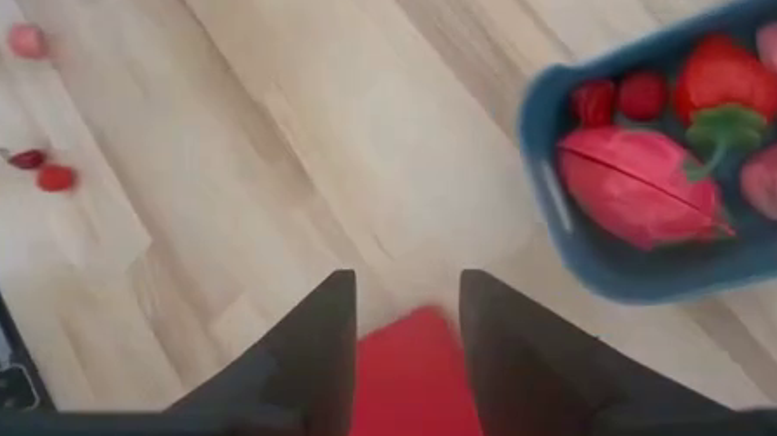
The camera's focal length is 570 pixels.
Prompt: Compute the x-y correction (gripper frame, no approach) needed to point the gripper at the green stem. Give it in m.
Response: Right 0.14 meters, up 0.00 meters.

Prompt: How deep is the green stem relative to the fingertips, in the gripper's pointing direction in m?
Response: 0.12 meters.

